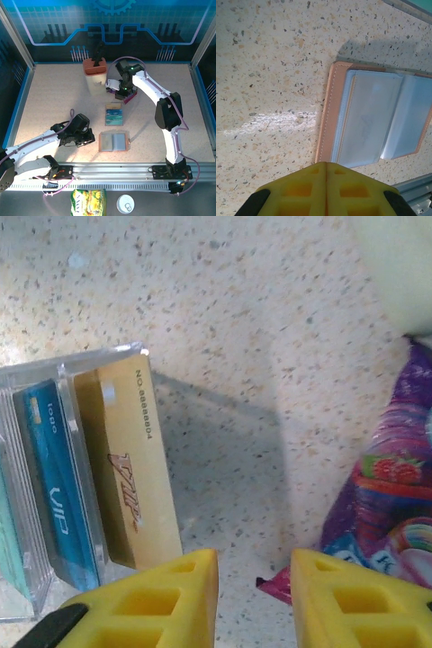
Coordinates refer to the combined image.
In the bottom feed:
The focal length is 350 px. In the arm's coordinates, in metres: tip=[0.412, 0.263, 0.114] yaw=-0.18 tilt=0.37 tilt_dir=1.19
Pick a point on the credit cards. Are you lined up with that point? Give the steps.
Credit cards: pixel (50, 487)
Spot straight below the gripper: (238, 482)
Error right in the image ≈ -0.082 m
Error up in the image ≈ 0.008 m
Image right, in the arm's axes = (cos(yaw), sin(yaw)) = (cos(-0.18), sin(-0.18)) = (0.984, -0.179)
Image up, in the arm's axes = (-sin(yaw), cos(yaw)) = (0.179, 0.984)
Move = error right · image right + error up · image up = -0.082 · (0.984, -0.179) + 0.008 · (0.179, 0.984) = (-0.079, 0.023) m
Target = tip + move = (0.412, 0.263) + (-0.079, 0.023) = (0.333, 0.286) m
Distance to move = √((-0.079)² + 0.023²) = 0.082 m
Lined up (within 0.02 m)? 0.082 ≥ 0.02, so no
